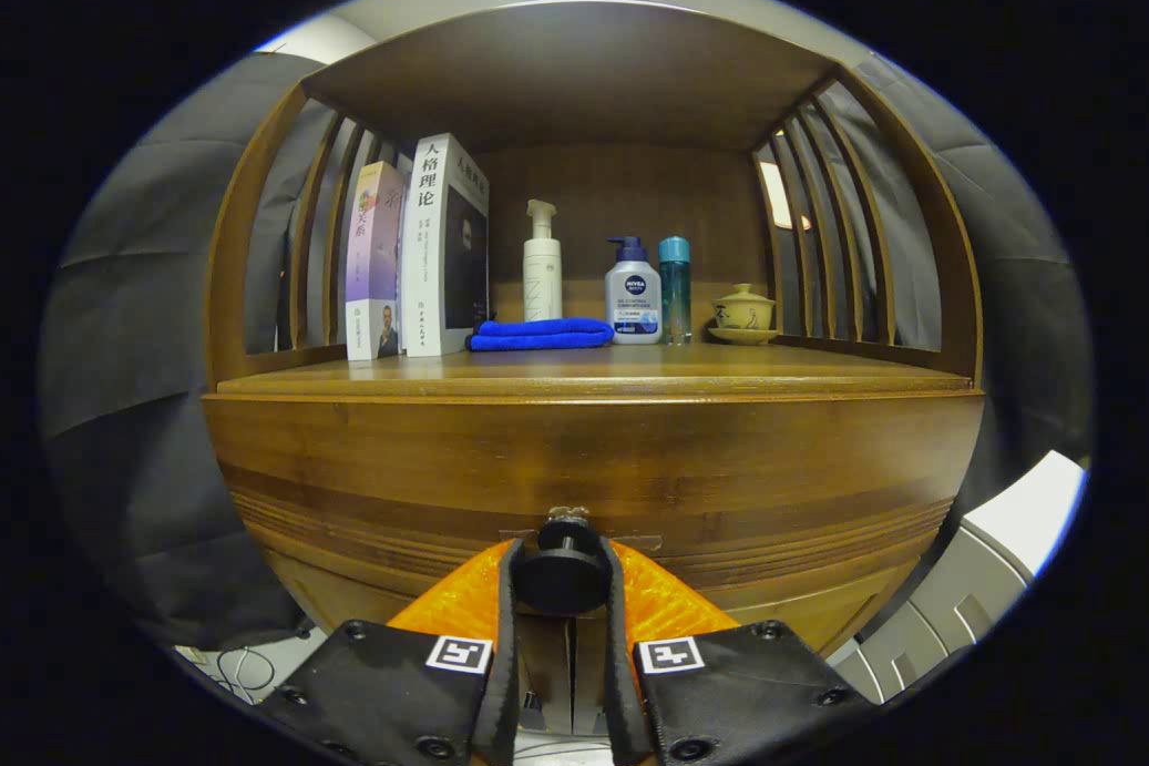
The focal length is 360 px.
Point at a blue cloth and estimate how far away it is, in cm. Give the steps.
Position in the image: (557, 325)
Edge pixels: (478, 327), (611, 327)
Apparent span = 611 - 478 = 133 px
Real span: about 12.7 cm
Distance = focal length * real span / apparent span = 360 * 12.7 / 133 = 34.4 cm
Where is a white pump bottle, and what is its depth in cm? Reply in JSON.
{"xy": [543, 247], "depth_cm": 36.3}
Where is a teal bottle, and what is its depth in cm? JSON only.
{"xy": [676, 245], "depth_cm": 35.5}
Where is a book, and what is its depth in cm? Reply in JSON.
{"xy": [444, 214], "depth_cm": 28.0}
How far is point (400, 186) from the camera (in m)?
0.28
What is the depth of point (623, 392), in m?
0.15
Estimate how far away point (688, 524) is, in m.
0.15
